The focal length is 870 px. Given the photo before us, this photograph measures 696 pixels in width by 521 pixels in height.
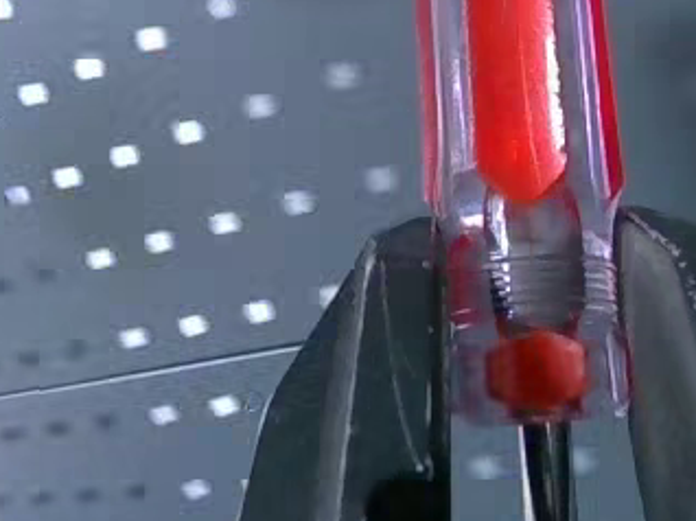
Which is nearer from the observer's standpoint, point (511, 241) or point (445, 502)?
point (445, 502)

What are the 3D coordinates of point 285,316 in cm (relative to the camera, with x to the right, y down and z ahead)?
(-1.5, 1.4, 22.9)

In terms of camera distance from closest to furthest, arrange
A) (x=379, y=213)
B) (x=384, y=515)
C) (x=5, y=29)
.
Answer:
1. (x=384, y=515)
2. (x=379, y=213)
3. (x=5, y=29)

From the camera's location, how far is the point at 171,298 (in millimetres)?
245

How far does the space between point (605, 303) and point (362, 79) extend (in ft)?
0.362

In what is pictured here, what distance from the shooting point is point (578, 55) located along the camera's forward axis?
95 millimetres

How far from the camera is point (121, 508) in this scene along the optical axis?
0.293 meters

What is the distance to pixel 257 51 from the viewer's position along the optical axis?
0.659ft

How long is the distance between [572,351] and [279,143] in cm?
12.8

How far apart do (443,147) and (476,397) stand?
0.093 feet

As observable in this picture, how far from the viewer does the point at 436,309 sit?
0.083 metres

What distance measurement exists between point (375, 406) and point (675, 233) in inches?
1.58

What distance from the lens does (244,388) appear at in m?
0.244

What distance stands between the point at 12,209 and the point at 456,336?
0.201 m

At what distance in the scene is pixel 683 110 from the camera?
0.157m

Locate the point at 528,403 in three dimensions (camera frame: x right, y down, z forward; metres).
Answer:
(0.020, 0.015, 0.094)

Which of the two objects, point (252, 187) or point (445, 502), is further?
point (252, 187)

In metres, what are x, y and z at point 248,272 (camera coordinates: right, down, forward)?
(-0.025, 0.003, 0.228)

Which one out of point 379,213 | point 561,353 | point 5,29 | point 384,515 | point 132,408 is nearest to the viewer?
point 384,515

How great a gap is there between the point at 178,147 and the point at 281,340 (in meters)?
0.056

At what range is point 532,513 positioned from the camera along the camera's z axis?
0.096m

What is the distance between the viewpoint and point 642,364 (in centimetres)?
8.7
